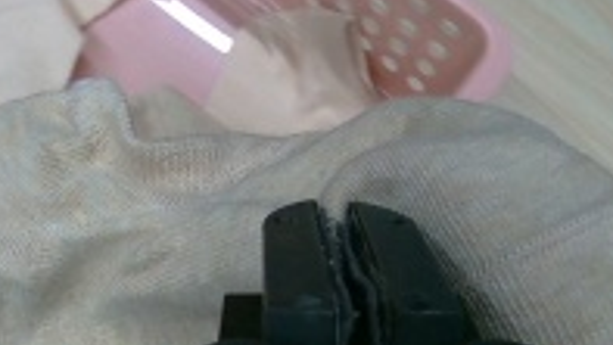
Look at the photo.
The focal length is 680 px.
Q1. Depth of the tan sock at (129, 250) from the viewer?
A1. ~5.5 in

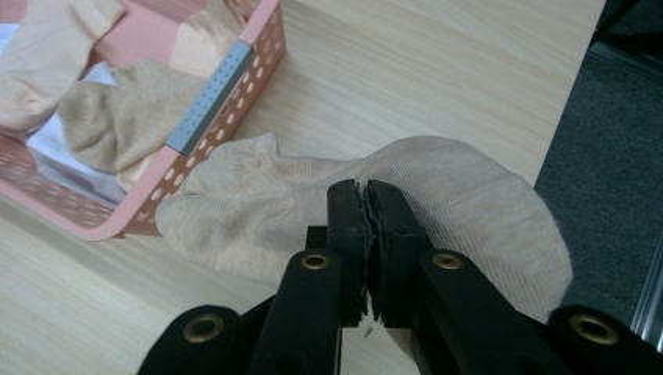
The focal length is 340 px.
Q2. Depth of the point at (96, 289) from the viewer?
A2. ~10.0 in

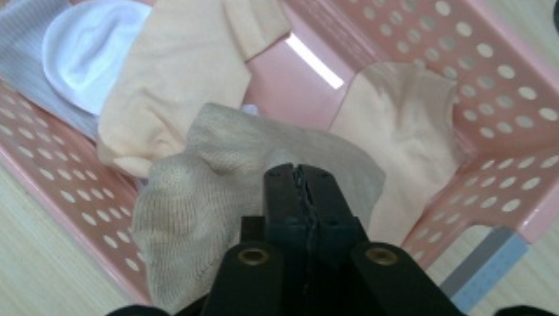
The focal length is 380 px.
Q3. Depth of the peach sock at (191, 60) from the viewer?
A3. ~9.4 in

